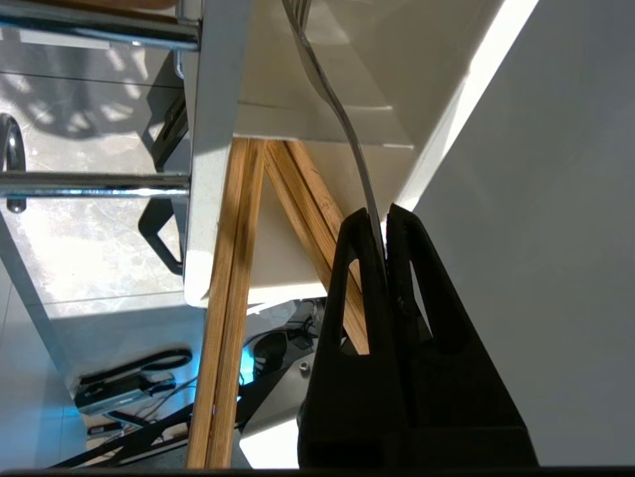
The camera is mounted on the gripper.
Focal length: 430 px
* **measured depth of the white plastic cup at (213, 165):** 13 cm
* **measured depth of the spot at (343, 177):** 19 cm
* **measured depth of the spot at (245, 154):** 19 cm
